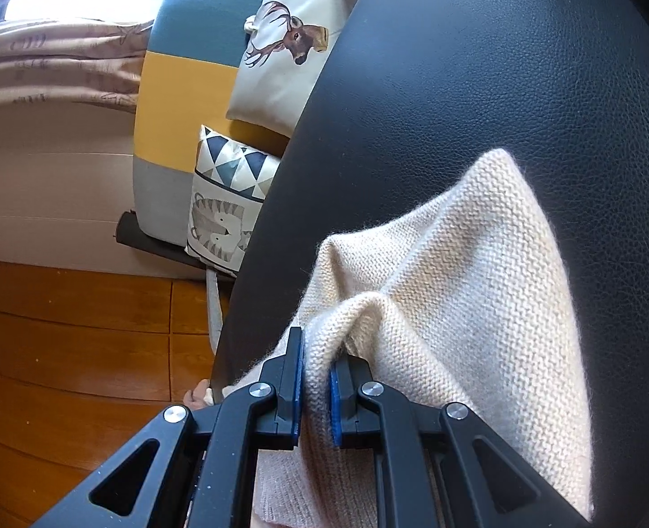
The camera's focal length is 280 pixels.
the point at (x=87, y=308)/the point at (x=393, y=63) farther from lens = point at (x=87, y=308)
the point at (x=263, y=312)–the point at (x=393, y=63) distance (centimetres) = 30
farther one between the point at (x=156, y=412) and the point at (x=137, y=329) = point at (x=137, y=329)
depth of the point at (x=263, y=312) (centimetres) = 34
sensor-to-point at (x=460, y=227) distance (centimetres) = 11
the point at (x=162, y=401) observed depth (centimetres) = 105
